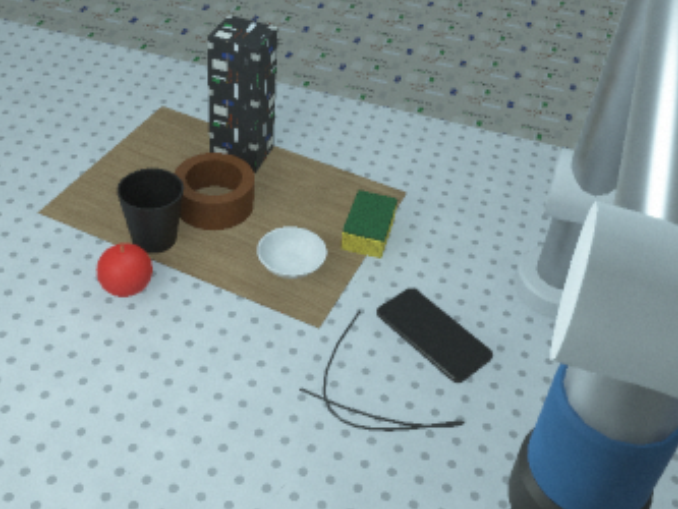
[request] Of point (298, 108) and the sponge located at (369, 224), which one is farther from the camera?
[reply] point (298, 108)
[request] depth from camera for the box located at (243, 88)
[millimeters] Digits only.
[reply] 1150
[request] is the bowl located at (292, 253) closer than 800 millimeters to the camera
[reply] no
[request] Does point (526, 306) appear deeper in the image than point (357, 159)?
[reply] no
[request] How far back from the lens is point (393, 314) in millimeters? Digits only.
[reply] 1061
[request] Say the depth of point (227, 70). [millimeters] Digits only.
[reply] 1139
[request] How far into the scene is point (1, 237), counting from the camera in millimeters? Digits only.
[reply] 1112
[request] How far does the camera sit from point (261, 212) in millimeters? Digits only.
[reply] 1185
